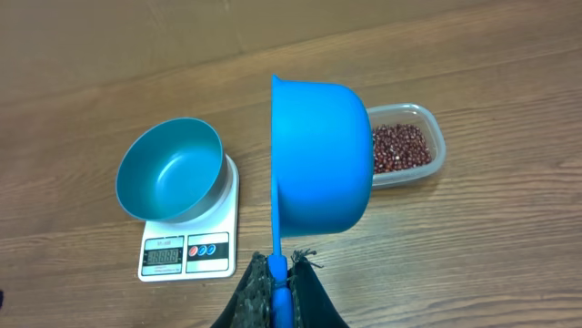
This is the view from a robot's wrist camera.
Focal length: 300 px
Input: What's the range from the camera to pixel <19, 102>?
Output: Approx. 752 mm
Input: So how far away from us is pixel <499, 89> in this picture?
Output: Approx. 492 mm
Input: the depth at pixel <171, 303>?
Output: Approx. 428 mm
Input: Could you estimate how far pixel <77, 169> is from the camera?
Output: Approx. 597 mm
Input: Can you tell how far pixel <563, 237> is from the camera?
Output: Approx. 369 mm
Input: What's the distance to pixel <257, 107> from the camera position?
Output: Approx. 581 mm
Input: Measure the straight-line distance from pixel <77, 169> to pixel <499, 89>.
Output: Approx. 804 mm
